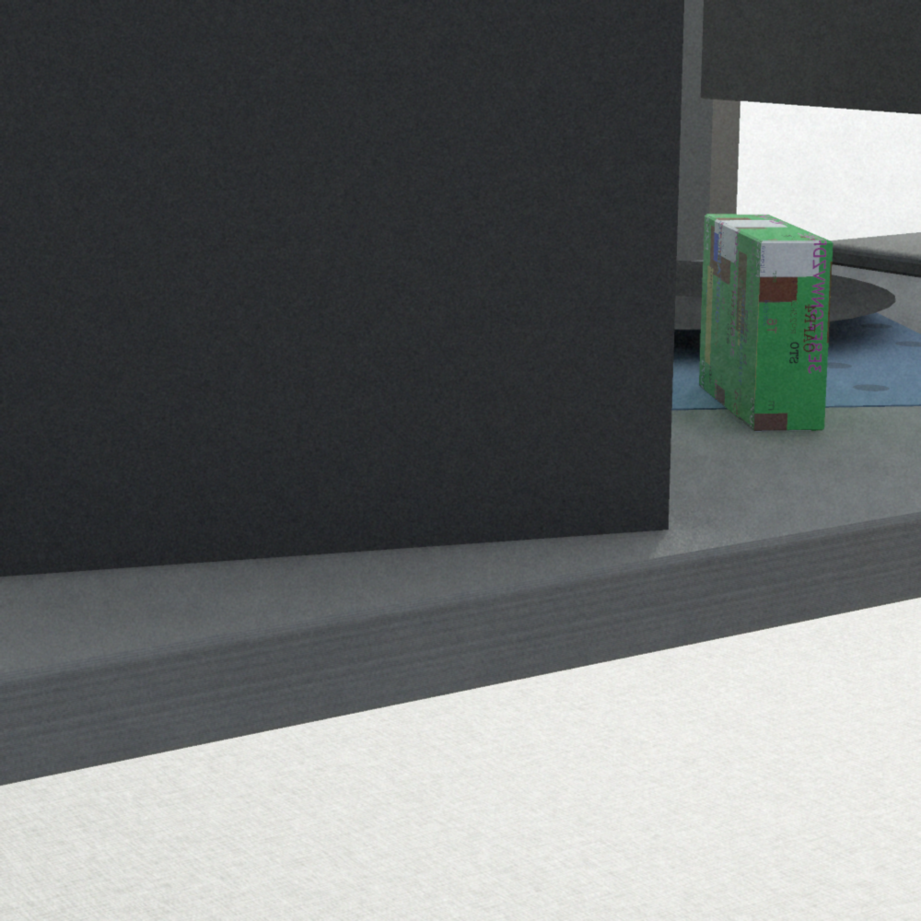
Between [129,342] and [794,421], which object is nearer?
[129,342]

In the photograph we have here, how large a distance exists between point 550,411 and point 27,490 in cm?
15.6

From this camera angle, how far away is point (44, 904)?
81.43 inches

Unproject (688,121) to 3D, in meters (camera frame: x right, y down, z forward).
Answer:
(0.322, -0.480, 3.103)

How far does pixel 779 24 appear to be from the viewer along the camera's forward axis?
1.424 metres

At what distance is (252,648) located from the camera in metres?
0.576

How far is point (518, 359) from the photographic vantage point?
0.653m

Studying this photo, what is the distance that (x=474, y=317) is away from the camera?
64.6cm

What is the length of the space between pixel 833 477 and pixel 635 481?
4.38 inches

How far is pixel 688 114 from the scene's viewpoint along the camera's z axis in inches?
122.10

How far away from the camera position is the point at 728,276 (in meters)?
0.858

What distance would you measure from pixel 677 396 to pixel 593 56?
0.273 meters

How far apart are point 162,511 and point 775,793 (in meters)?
1.819

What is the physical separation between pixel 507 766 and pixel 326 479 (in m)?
1.827

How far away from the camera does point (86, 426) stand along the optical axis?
61.9 cm

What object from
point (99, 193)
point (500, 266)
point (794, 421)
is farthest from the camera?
point (794, 421)

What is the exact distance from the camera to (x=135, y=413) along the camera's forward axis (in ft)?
2.042

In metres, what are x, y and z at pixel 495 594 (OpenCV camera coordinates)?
(0.010, 0.038, 0.617)

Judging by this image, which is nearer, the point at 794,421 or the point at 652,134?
the point at 652,134

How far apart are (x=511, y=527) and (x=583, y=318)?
6.7 centimetres

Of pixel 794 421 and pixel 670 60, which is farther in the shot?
pixel 794 421

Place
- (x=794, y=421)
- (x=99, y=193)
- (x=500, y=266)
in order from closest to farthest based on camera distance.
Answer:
(x=99, y=193) < (x=500, y=266) < (x=794, y=421)

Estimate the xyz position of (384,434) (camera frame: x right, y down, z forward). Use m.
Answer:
(-0.022, -0.008, 0.646)
